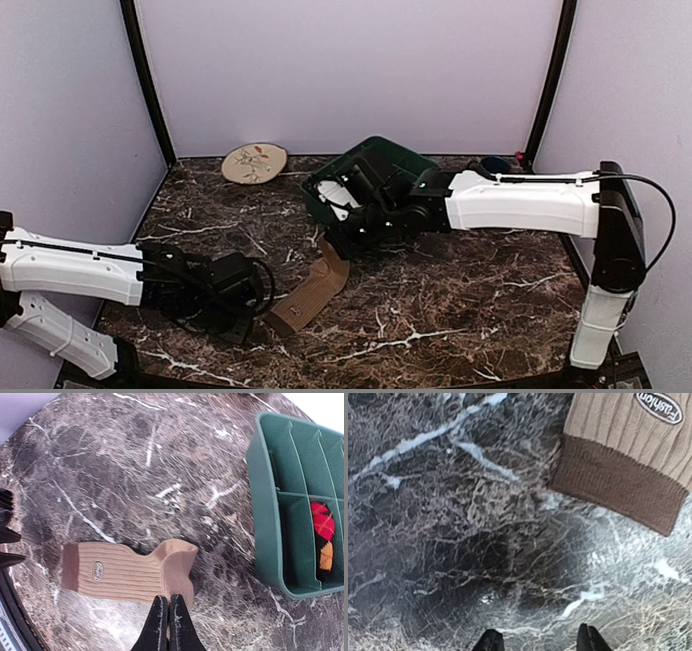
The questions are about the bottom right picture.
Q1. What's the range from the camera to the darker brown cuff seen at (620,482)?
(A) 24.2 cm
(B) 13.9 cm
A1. (B)

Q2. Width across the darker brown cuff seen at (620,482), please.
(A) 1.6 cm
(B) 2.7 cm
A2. (B)

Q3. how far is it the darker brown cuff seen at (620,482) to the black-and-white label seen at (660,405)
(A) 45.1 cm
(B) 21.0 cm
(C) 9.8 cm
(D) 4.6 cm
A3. (D)

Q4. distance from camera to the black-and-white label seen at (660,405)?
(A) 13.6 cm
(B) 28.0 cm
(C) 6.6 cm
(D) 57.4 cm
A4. (A)

